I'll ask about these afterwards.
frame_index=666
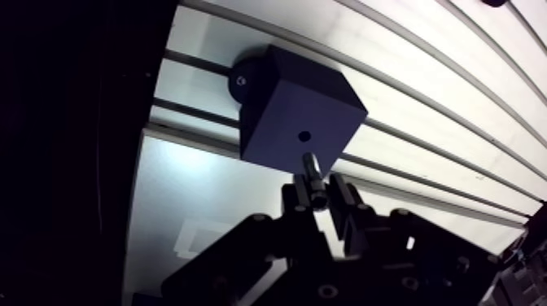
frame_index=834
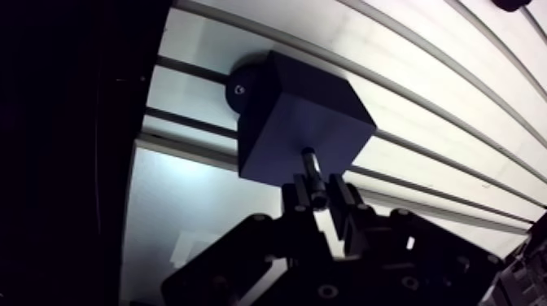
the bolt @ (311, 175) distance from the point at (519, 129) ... 13.5 inches
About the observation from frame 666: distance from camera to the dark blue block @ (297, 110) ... 8.6 inches
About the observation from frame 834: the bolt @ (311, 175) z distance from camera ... 7.1 inches
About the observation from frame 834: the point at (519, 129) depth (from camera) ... 12.2 inches
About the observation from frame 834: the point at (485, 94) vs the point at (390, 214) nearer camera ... the point at (390, 214)
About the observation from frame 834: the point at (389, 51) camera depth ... 9.5 inches
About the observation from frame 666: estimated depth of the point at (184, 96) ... 11.0 inches
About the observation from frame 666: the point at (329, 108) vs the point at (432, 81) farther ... the point at (432, 81)
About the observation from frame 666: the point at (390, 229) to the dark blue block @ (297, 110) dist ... 4.9 inches
